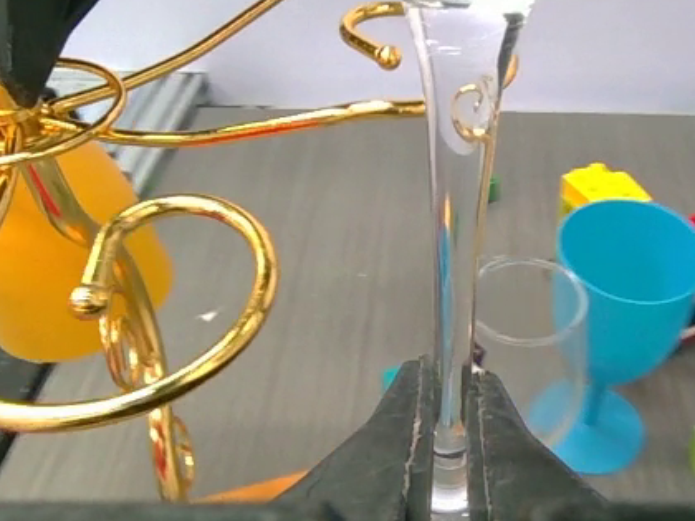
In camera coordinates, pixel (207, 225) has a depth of 0.686 m.
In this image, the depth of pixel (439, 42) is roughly 0.090 m.
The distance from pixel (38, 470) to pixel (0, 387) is 0.086 m.
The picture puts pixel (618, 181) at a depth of 0.501 m.
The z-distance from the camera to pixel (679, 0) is 0.749 m.
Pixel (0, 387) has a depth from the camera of 0.562 m.
